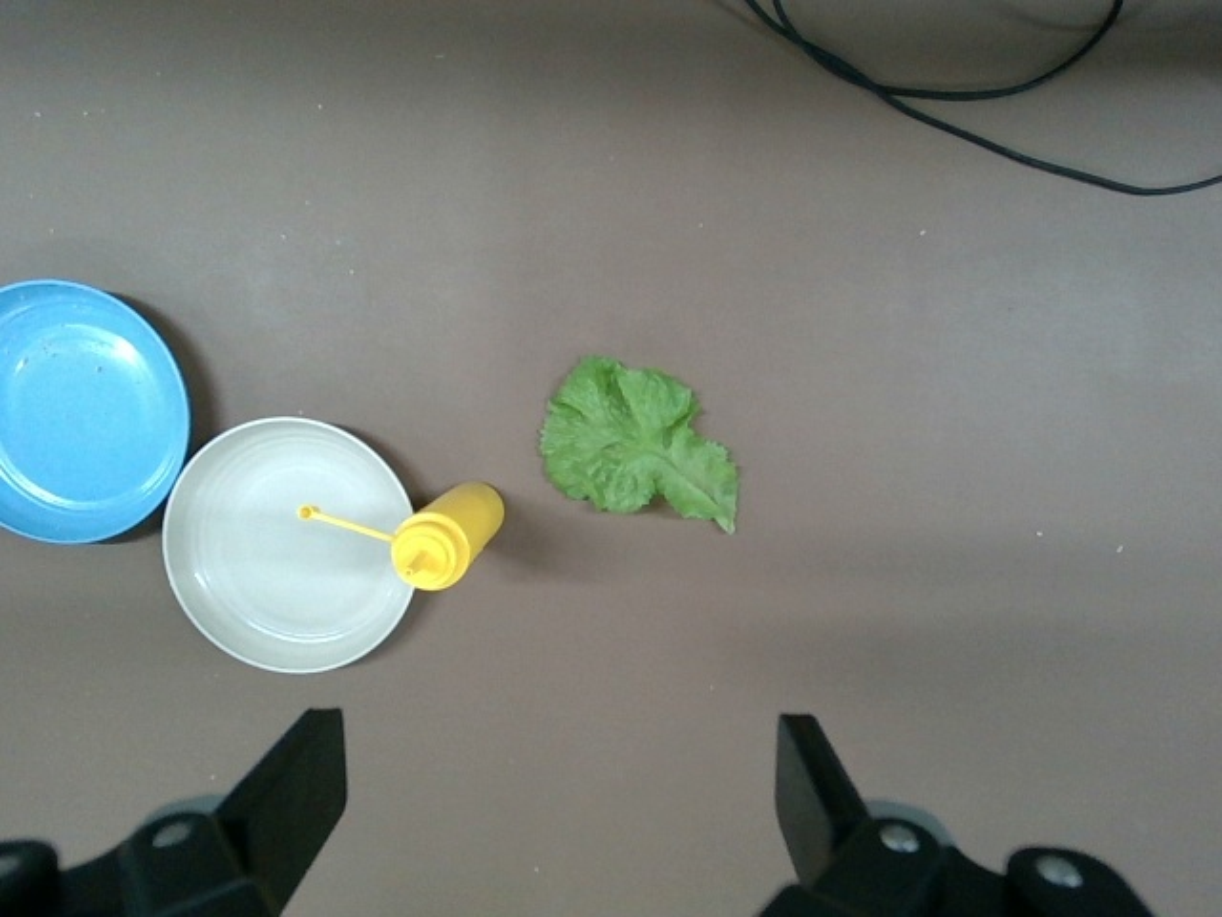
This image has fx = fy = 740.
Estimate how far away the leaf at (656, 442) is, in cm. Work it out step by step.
Real span ≈ 14.2 cm
Opposite edges: (544, 423), (729, 455)
Span in pixels = √((729 − 544)² + (455 − 423)²) = 188 px
Distance = focal length × real span / span in pixels = 740 × 14.2 / 188 = 55.9 cm
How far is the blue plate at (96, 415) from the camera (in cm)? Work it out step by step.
Real span ≈ 18.8 cm
Opposite edges: (94, 289), (94, 539)
Span in pixels = 539 − 289 = 250 px
Distance = focal length × real span / span in pixels = 740 × 18.8 / 250 = 55.6 cm
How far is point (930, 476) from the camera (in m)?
0.570
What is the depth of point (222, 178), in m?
0.555
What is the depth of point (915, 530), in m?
0.574
